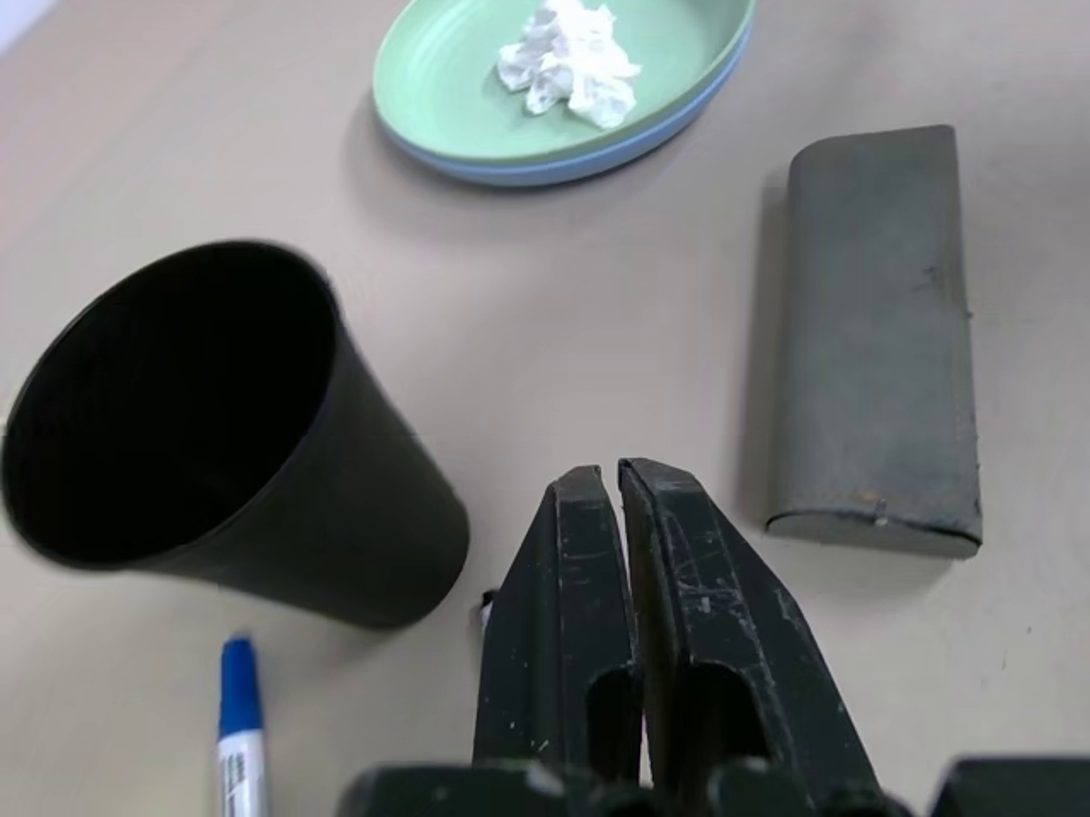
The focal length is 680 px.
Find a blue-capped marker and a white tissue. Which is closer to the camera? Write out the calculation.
Blue-capped marker: at (232, 702), depth: about 21.4 cm
White tissue: at (569, 58), depth: about 31.9 cm
Comparison: 21.4 < 31.9
Answer: blue-capped marker
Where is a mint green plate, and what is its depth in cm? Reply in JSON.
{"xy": [440, 97], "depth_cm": 35.5}
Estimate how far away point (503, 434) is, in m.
0.256
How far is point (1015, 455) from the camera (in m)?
0.210
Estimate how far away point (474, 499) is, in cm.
24.5
